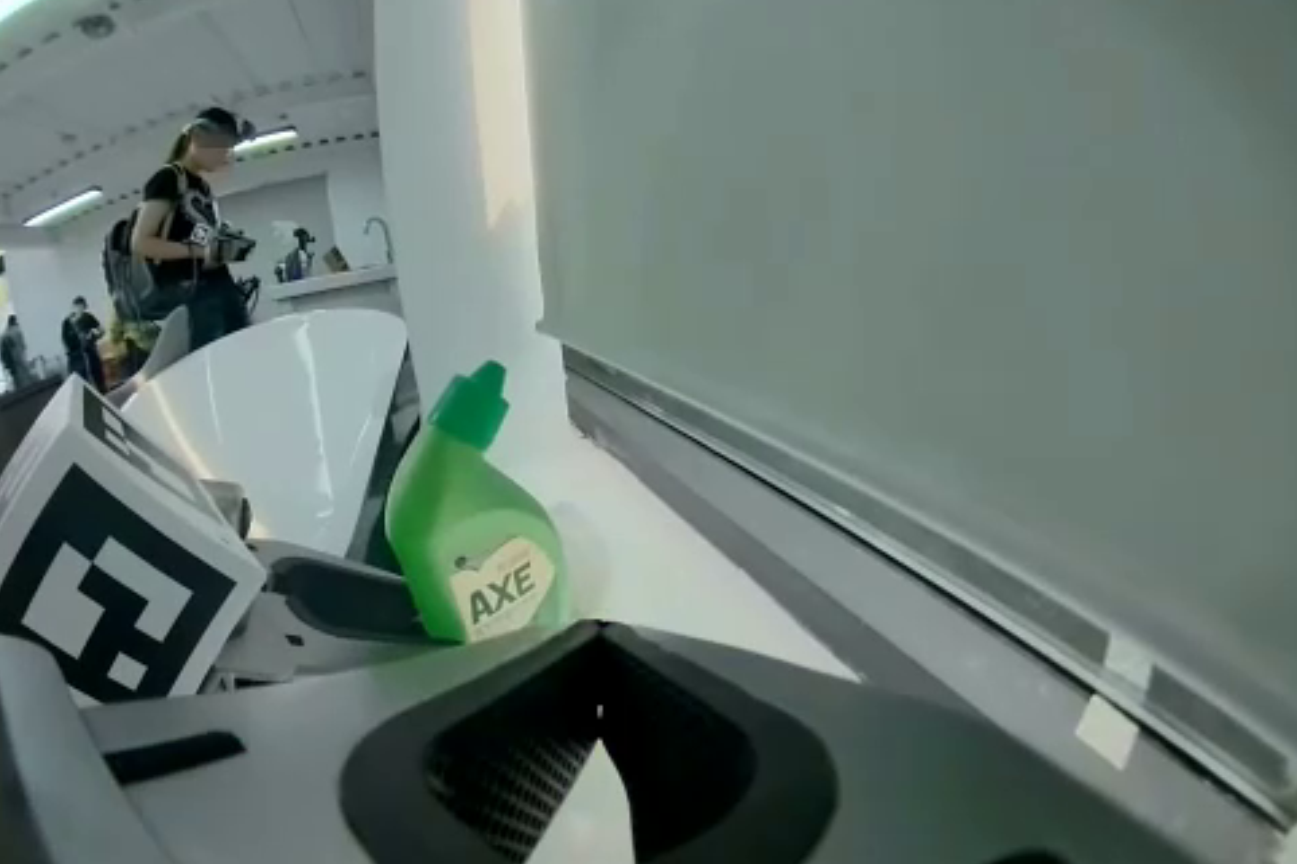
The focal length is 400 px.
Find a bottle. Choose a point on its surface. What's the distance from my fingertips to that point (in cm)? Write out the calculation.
Where the fingertips would meet: pixel (578, 615), depth ≈ 10.7 cm
Bottle: pixel (477, 547), depth ≈ 17.9 cm
Forward = object depth − fingertip depth = 17.9 − 10.7 = 7.2 cm
Right of the fingertips ≈ -5.2 cm
Down from the fingertips ≈ 0.4 cm
Distance = √(forward² + right² + down²) = √(7.2² + (-5.2)² + 0.4²) = 8.9 cm
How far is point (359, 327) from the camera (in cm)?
91.3
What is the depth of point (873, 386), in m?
0.125
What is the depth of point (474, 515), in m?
0.175
